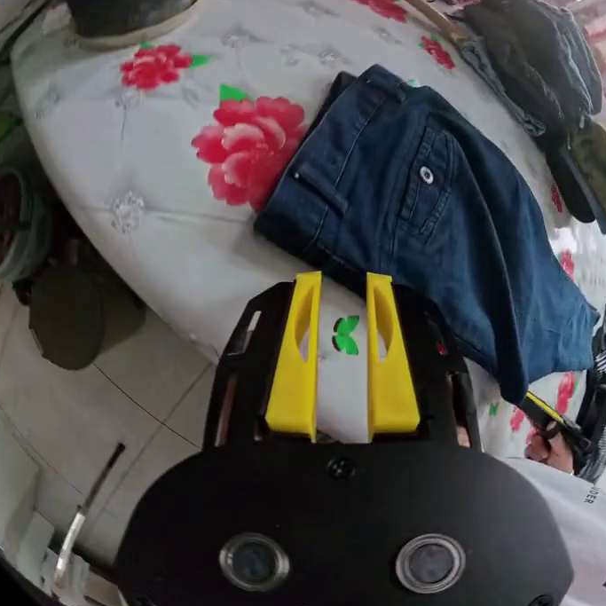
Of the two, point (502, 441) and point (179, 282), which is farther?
point (502, 441)

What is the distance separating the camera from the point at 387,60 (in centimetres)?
23.5

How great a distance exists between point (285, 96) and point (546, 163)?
2.340 feet

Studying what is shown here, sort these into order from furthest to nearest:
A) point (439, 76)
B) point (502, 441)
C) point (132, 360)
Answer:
point (132, 360) > point (502, 441) > point (439, 76)

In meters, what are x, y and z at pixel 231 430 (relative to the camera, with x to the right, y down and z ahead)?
(-0.021, 0.036, 0.066)

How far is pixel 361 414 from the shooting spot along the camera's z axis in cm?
24.0

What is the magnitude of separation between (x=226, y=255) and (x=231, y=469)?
0.17 m

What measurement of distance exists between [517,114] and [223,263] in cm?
69.4

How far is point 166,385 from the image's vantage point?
37.89 inches

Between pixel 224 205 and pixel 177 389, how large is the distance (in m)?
1.01

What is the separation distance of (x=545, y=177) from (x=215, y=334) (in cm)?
77.9

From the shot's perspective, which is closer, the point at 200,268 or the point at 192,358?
the point at 200,268

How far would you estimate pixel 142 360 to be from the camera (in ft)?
3.05

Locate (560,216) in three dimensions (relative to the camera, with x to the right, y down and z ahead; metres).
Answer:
(0.696, -0.223, 0.410)

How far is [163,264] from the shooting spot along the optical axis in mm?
188

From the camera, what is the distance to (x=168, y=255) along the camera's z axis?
188mm

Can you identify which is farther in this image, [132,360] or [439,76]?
[132,360]

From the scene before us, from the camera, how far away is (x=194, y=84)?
7.18 inches

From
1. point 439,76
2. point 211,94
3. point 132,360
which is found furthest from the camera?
point 132,360

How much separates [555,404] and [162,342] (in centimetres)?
138.3

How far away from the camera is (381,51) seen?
0.23 m

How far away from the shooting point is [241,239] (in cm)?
20.3

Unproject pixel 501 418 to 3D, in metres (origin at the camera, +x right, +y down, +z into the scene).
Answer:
(0.355, 0.231, 0.343)
